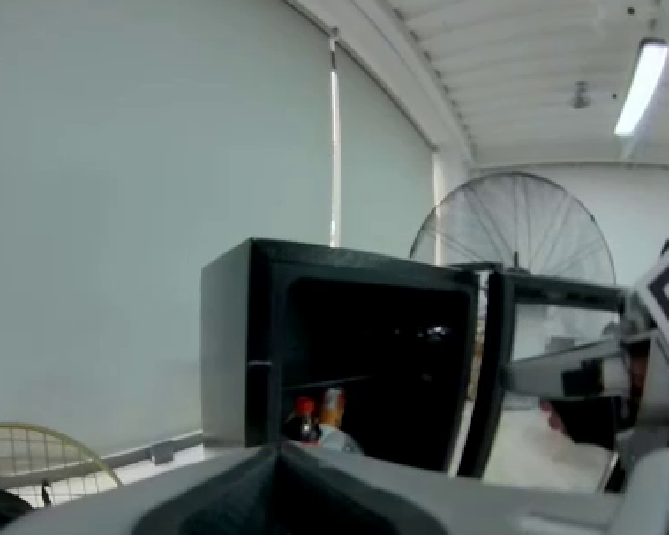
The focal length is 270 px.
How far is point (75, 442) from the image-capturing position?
27.1cm

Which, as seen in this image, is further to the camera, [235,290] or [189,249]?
[189,249]

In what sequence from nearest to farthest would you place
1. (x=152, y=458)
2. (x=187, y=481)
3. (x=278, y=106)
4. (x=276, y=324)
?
(x=187, y=481), (x=276, y=324), (x=152, y=458), (x=278, y=106)

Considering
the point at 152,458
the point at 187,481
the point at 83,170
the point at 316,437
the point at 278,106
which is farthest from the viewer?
the point at 278,106

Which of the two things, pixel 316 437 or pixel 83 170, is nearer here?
pixel 316 437

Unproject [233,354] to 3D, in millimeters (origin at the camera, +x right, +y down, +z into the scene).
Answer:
(-95, 83, 233)

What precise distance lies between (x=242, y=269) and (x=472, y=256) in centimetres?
83.6

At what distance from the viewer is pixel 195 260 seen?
75.1 centimetres

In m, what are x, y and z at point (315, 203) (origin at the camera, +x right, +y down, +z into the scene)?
(-0.082, -0.288, 1.214)

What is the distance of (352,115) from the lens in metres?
1.51

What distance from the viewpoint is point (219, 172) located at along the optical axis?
2.715 ft

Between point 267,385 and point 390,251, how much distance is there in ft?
5.53

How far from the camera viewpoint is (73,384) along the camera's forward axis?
0.43 m

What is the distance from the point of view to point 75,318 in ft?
1.50

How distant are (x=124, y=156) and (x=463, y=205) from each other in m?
1.02

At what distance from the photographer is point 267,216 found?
988 mm

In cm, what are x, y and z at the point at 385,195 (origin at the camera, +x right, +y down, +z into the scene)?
(33.8, -47.2, 178.8)

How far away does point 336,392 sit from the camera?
0.56 meters

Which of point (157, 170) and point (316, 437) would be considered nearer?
point (316, 437)

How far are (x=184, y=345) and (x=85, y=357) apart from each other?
297mm

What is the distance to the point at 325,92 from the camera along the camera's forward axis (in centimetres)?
132.1

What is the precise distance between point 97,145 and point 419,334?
878 millimetres

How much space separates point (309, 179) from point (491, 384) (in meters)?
1.05
